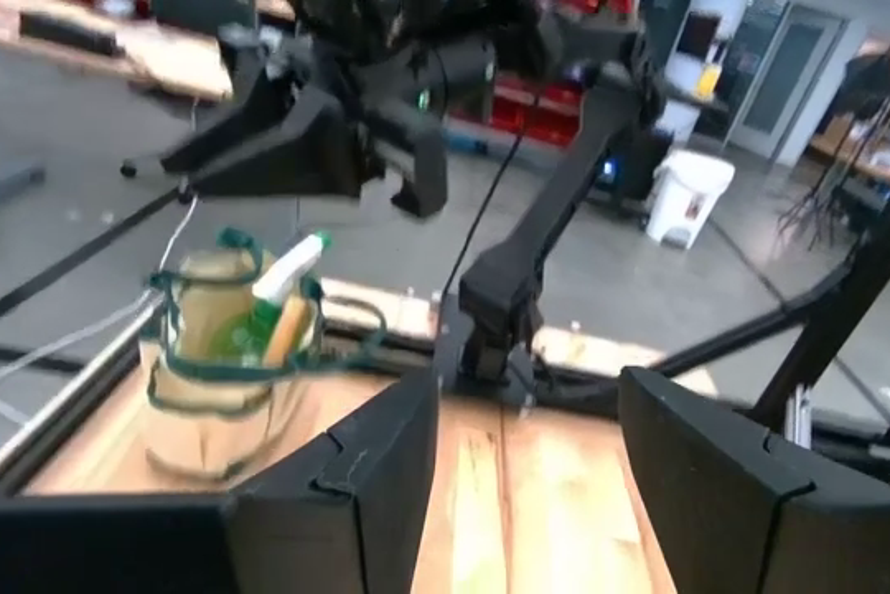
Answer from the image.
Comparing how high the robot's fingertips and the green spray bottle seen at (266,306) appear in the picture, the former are lower.
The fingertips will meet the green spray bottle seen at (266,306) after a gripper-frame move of 20.7 cm left, 11.1 cm down and 35.1 cm forward.
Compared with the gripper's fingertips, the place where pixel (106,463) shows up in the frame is lower.
